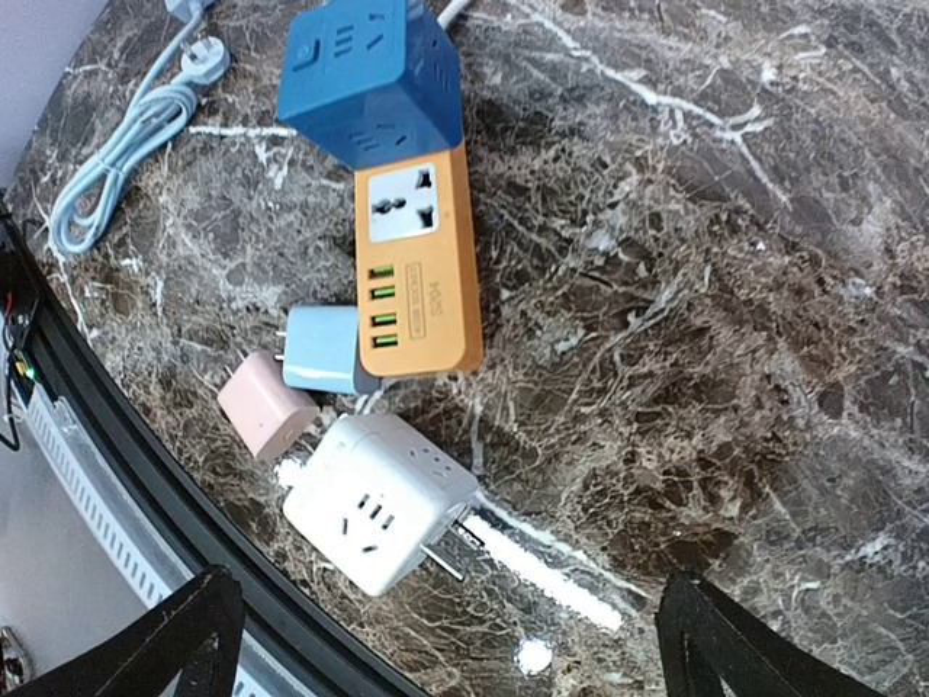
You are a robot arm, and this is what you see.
<question>If the pink plug adapter were knocked straight sideways toward the closer of the photo's left and right edges, which edge would it head for, left or right?</question>
<answer>left</answer>
<question>Would the pink plug adapter mostly fit inside a crop of the image's left half?</question>
<answer>yes</answer>
